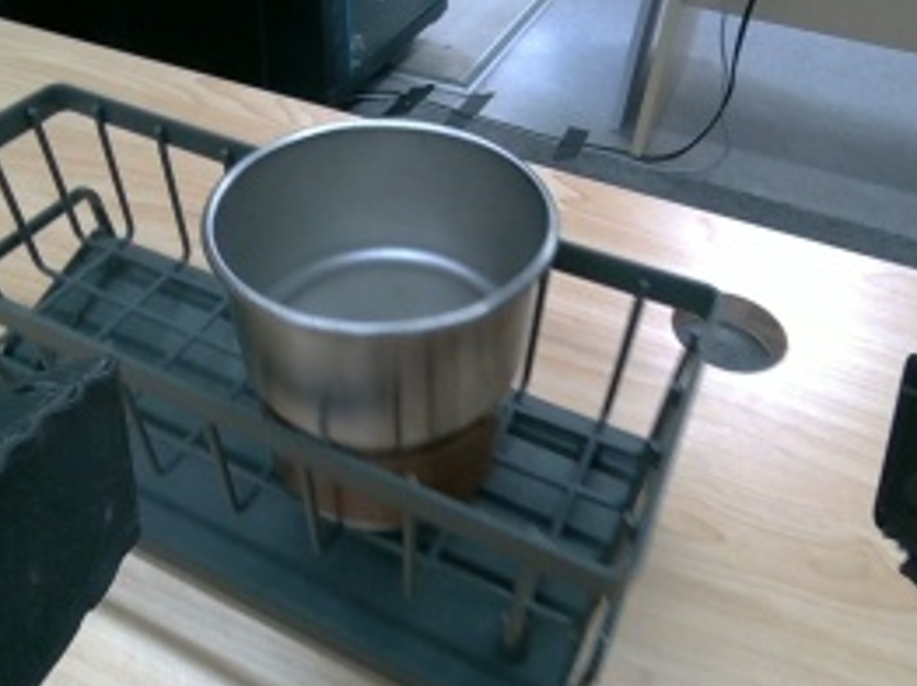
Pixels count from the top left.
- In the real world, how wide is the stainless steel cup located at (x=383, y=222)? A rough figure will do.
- Approx. 6 cm
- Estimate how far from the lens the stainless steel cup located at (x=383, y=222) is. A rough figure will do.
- Approx. 21 cm
